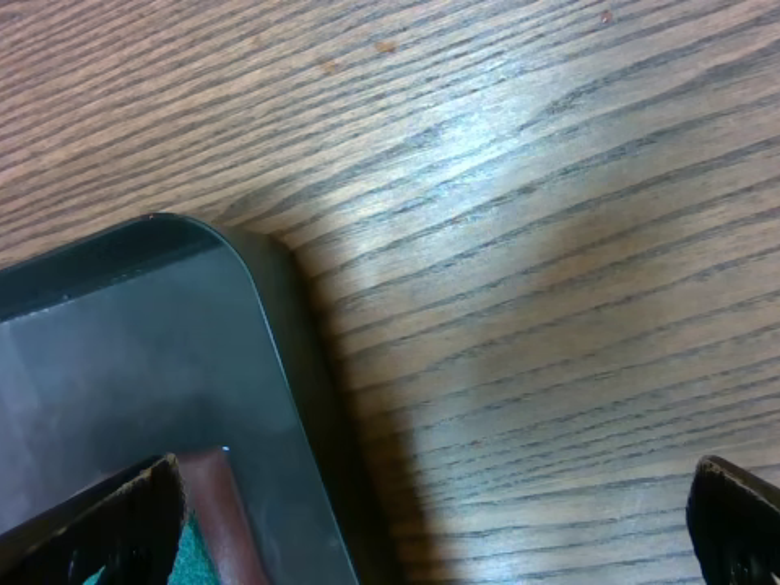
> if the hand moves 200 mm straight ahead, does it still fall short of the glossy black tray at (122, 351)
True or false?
False.
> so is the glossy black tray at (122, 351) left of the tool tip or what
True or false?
True.
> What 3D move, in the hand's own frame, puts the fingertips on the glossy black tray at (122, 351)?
Left: 111 mm, down: 26 mm and forward: 88 mm.
